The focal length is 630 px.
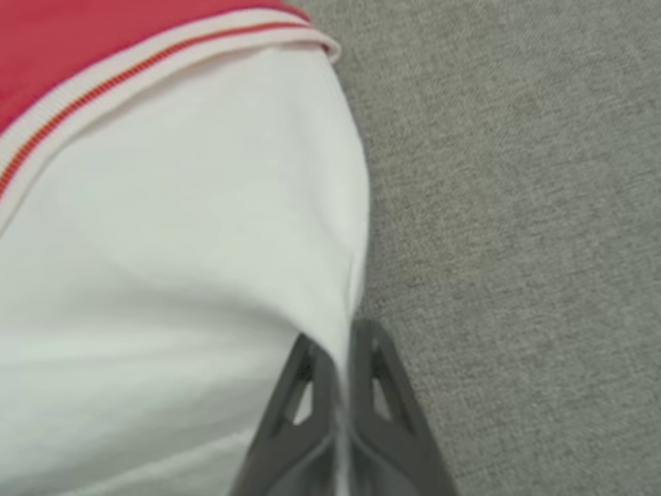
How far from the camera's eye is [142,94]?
0.131m

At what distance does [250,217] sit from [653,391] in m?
0.089

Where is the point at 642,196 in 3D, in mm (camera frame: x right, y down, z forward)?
(70, -11, 144)

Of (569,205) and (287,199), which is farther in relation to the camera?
(569,205)

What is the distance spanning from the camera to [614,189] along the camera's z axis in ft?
0.478

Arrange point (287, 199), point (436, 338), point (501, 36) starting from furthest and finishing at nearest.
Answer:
1. point (501, 36)
2. point (436, 338)
3. point (287, 199)

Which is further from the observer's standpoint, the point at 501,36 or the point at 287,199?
the point at 501,36

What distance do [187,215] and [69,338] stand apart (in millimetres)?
31

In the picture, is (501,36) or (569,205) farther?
(501,36)

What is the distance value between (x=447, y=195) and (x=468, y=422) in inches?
2.05

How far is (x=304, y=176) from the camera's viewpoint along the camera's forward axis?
0.371 ft

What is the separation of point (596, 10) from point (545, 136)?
1.64 inches

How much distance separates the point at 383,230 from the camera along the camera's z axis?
0.147m

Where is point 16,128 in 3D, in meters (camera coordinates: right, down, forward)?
(-0.065, -0.025, 0.130)

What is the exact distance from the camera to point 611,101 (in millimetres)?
155

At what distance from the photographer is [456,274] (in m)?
0.141

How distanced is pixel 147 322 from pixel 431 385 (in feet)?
0.198

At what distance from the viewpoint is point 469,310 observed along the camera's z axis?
138mm

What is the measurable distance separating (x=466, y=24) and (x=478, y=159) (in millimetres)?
41

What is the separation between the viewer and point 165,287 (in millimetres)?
107

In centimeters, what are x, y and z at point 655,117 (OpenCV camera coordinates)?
(7.6, -3.1, 15.2)

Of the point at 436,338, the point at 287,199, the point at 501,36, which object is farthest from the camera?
the point at 501,36

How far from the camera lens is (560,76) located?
160mm
